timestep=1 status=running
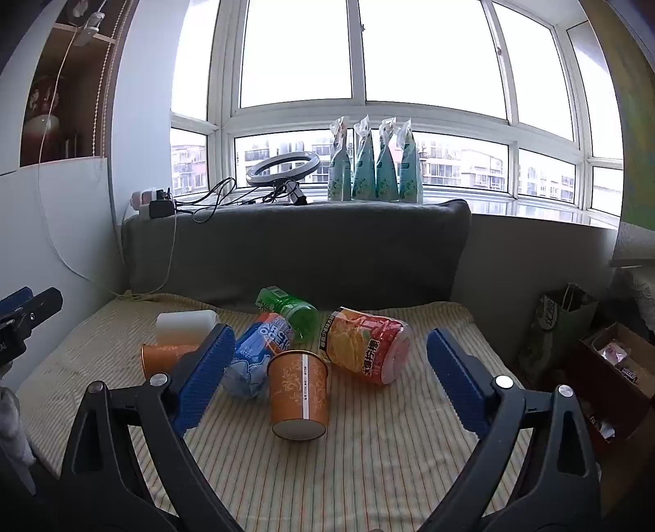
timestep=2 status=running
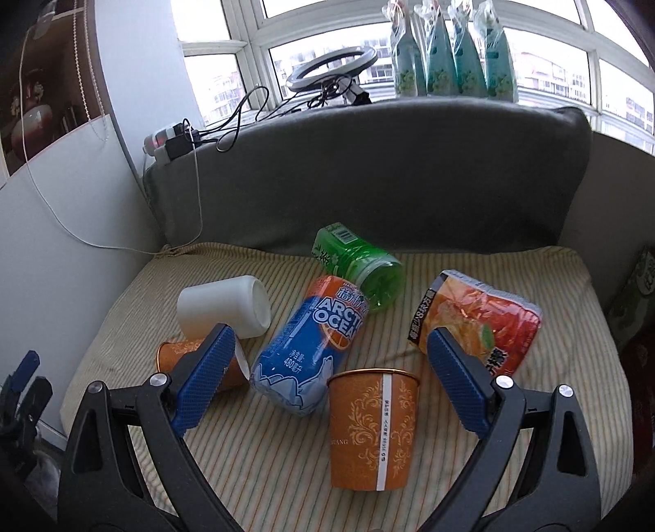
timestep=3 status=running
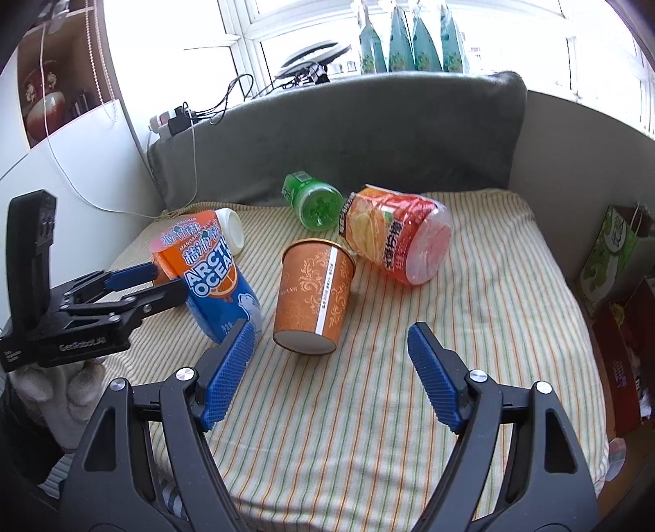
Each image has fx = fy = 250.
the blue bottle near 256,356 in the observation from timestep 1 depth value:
27.5 centimeters.
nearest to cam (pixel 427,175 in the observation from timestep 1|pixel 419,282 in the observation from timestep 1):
Pixel 419,282 in the observation from timestep 1.
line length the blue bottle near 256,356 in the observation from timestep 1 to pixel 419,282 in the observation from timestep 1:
35.9 centimeters.
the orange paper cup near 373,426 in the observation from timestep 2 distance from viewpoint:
12.9 centimeters.
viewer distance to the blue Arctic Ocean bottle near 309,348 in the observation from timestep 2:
19.0 centimeters.
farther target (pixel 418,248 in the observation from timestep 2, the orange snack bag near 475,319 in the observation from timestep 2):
Pixel 418,248 in the observation from timestep 2.
